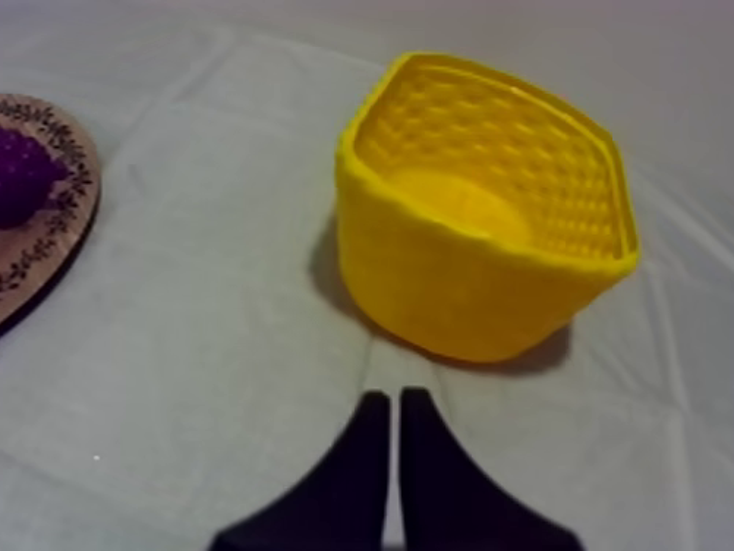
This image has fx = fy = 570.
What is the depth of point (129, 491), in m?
0.230
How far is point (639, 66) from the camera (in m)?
0.583
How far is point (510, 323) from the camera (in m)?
0.310
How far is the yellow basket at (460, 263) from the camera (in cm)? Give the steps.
True span ≈ 15.8 cm
Edge pixels: (338, 147), (611, 283)
Span in the image = √((611 - 338)² + (283 - 147)²) = 305 px
Depth = focal length × true span / span in the image = 570 × 15.8 / 305 = 29.5 cm
